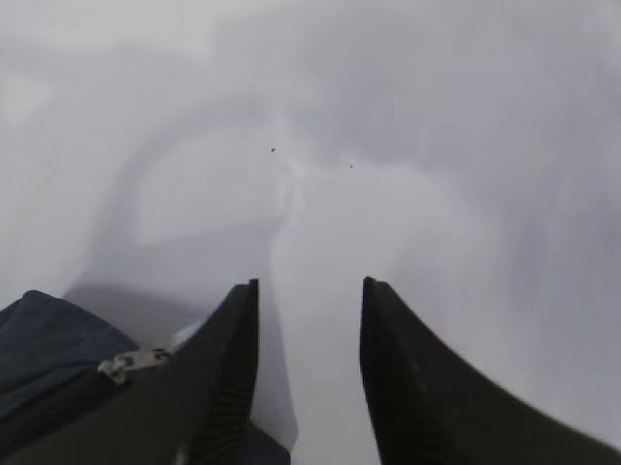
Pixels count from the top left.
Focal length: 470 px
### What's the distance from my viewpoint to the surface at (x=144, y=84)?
23.2 centimetres

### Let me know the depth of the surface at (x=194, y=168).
22.3 centimetres

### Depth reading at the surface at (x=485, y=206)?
20.2 centimetres

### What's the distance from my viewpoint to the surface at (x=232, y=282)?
21.5 centimetres

